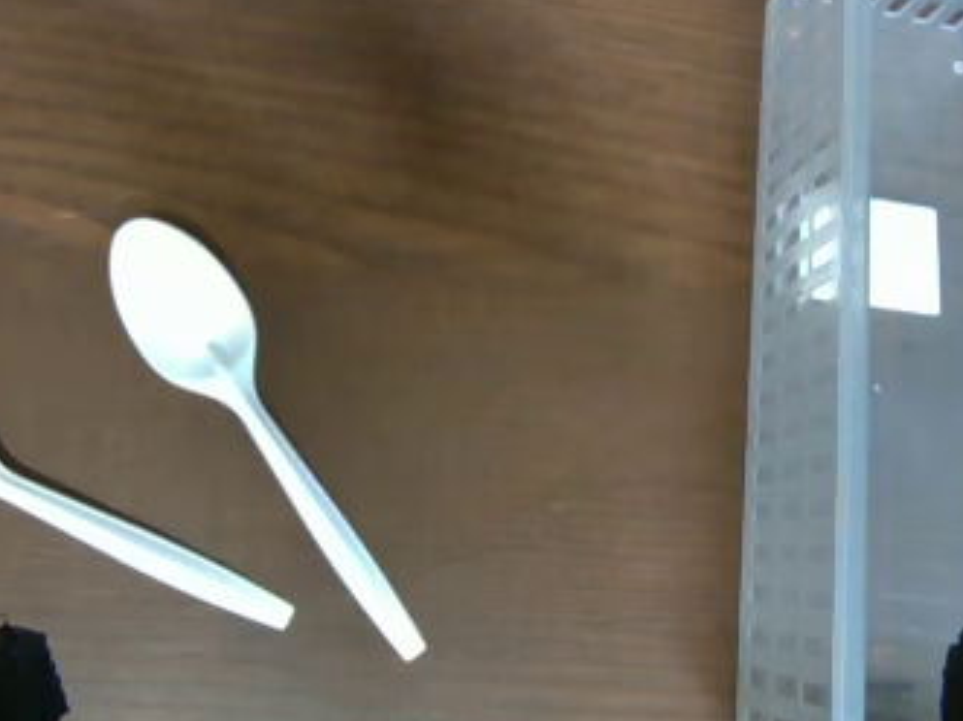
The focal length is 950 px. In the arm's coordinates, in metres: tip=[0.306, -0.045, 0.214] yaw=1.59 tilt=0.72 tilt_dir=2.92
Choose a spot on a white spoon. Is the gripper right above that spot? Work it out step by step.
White spoon: pixel (181, 303)
Going straight down, the gripper lands at: (342, 608)
Gap right in the picture ≈ -0.058 m
Gap up in the picture ≈ 0.097 m
Picture right, in the arm's axes = (cos(yaw), sin(yaw)) = (cos(1.59), sin(1.59)) = (-0.019, 1.000)
Picture up, in the arm's axes = (-sin(yaw), cos(yaw)) = (-1.000, -0.019)
Move = gap right · picture right + gap up · picture up = -0.058 · (-0.019, 1.000) + 0.097 · (-1.000, -0.019) = (-0.096, -0.060) m
New position = tip + move = (0.306, -0.045) + (-0.096, -0.060) = (0.210, -0.105) m
Length of the move = √((-0.096)² + (-0.060)²) = 0.113 m
Lined up (within 0.02 m)? 0.113 ≥ 0.02, so no
